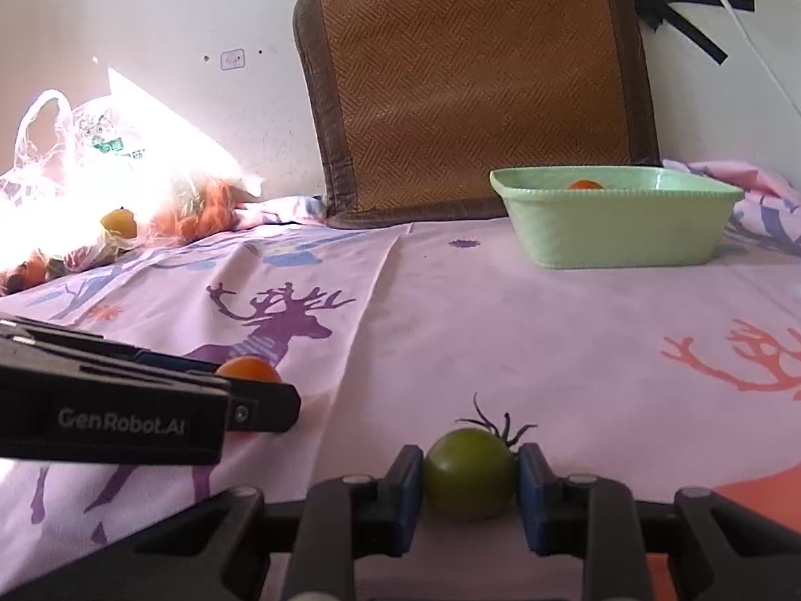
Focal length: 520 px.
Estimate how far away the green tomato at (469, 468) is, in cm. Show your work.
Real span: about 2.5 cm
Edge pixels: (469, 428), (469, 521)
Span in pixels = 521 - 428 = 93 px
Distance from the camera = focal length * real span / span in pixels = 520 * 2.5 / 93 = 14.0 cm
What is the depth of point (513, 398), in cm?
20.6
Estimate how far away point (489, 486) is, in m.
0.13
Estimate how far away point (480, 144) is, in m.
0.56
